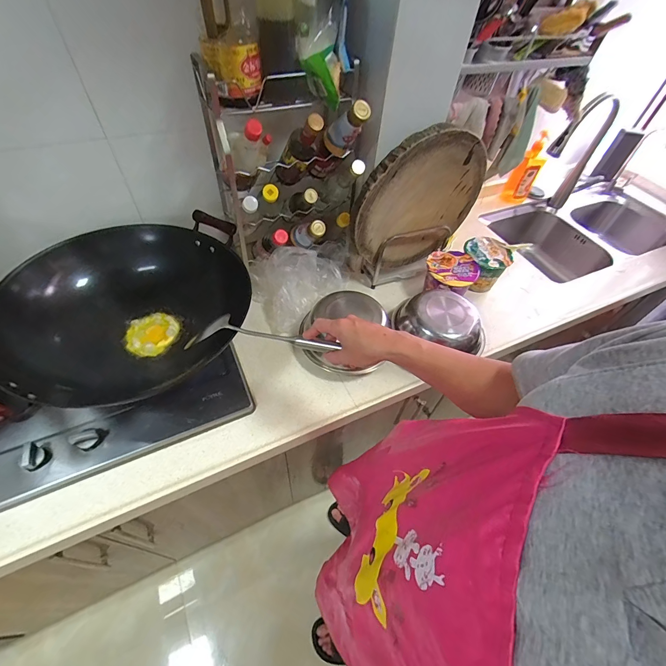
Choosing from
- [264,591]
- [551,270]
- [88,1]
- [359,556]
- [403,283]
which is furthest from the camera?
[551,270]

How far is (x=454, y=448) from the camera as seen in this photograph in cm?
33.9

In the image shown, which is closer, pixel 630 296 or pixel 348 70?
pixel 348 70

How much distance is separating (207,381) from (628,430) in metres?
0.72

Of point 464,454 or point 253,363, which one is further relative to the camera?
point 253,363

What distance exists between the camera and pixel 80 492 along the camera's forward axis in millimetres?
621

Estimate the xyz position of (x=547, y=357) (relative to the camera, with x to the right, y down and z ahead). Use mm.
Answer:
(238, 27, 379)

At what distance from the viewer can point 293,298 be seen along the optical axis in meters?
0.90

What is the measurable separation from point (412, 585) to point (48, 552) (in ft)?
2.17

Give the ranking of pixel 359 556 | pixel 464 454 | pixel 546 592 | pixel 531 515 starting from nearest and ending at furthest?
pixel 546 592 → pixel 531 515 → pixel 464 454 → pixel 359 556

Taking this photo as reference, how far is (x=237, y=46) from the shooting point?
1.952 feet

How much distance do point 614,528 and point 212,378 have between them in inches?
28.58

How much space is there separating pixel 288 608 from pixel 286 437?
86.4cm

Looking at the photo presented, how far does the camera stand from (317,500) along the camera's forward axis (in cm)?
136.2

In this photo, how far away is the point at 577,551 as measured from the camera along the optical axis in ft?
0.60

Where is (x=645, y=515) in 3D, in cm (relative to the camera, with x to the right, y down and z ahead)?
(15.3, 8.9, 16.7)

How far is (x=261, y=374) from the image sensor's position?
0.80 metres

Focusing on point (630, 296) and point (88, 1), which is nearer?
point (88, 1)

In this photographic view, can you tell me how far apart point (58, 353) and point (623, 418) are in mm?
767

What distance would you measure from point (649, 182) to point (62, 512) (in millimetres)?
2524

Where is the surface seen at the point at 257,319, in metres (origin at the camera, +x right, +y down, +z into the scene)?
(-0.200, -0.036, 0.912)

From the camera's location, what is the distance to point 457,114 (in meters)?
0.89

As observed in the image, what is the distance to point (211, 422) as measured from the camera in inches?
27.95
